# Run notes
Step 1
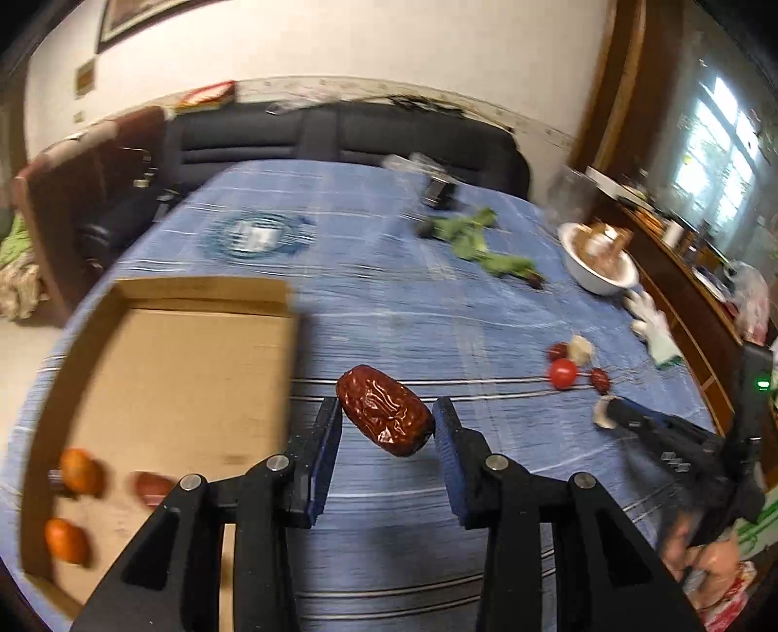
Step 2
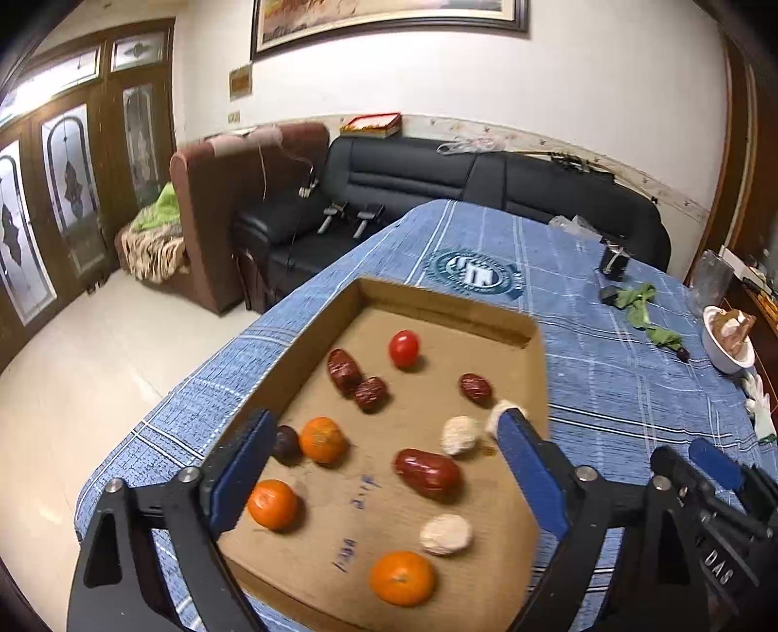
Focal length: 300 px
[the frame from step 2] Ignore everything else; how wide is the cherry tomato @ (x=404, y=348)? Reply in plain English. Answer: I'd put it at 0.03 metres.
